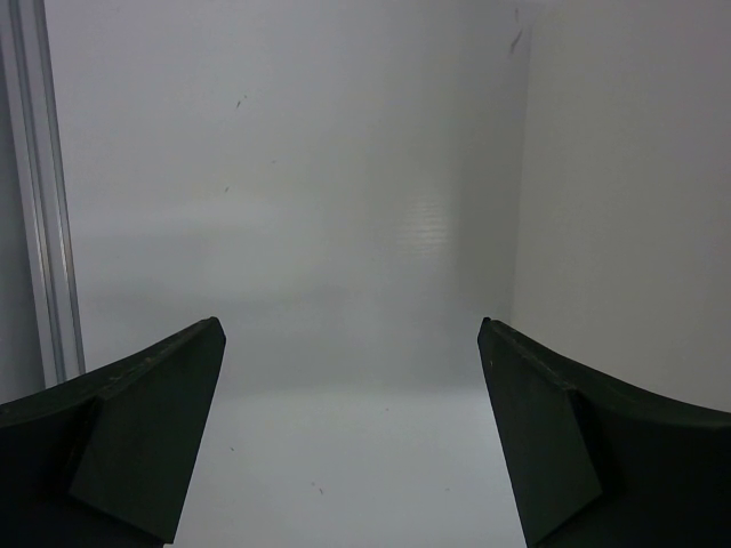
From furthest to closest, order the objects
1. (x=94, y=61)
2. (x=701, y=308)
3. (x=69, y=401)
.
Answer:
(x=701, y=308)
(x=94, y=61)
(x=69, y=401)

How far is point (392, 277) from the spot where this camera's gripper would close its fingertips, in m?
0.198

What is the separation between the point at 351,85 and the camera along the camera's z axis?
0.333m

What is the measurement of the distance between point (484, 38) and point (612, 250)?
18.8 centimetres

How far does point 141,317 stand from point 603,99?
0.389 metres

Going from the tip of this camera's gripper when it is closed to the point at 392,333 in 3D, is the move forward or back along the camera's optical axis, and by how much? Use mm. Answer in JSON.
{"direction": "forward", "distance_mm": 199}

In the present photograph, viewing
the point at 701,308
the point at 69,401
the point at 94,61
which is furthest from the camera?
the point at 701,308

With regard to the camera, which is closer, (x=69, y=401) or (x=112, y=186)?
(x=69, y=401)

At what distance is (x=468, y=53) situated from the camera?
333 millimetres

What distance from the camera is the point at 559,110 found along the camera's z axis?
0.334 m

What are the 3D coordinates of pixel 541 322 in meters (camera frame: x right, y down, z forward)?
(0.134, 0.037, 0.347)

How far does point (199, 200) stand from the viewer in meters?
0.338

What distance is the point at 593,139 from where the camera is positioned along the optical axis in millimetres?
335

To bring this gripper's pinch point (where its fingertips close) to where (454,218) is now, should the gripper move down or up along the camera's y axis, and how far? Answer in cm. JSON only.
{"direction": "up", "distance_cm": 6.1}

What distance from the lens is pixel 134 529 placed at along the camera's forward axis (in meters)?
0.095

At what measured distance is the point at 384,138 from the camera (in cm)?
33.7

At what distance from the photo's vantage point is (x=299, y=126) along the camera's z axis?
33.5 cm

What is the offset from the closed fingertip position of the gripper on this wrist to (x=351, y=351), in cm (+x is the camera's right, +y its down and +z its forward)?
(-0.8, 4.1, 19.9)

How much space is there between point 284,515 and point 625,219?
35.5 centimetres

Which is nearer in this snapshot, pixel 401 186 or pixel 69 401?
pixel 69 401

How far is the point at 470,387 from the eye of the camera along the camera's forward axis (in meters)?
0.353

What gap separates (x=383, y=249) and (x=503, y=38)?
0.182 metres

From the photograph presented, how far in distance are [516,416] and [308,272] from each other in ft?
0.810

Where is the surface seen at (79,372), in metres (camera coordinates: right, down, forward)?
(-0.228, 0.077, 0.348)

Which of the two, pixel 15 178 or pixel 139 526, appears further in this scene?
pixel 15 178

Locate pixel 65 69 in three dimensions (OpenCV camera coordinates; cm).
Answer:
(-22.6, -15.2, 32.9)

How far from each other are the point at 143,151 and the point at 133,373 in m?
0.288
